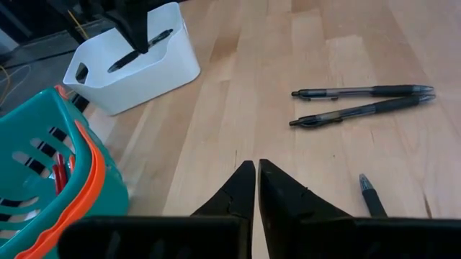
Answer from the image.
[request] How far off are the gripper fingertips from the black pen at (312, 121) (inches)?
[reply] 6.6 inches
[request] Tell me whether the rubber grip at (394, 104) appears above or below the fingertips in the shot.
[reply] above
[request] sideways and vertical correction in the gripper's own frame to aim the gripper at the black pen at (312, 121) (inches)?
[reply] right: 3.0 inches, then down: 0.8 inches
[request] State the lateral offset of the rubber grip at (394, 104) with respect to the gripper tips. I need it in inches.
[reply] right: 6.1 inches
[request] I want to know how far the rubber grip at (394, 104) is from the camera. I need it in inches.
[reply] 9.3 inches
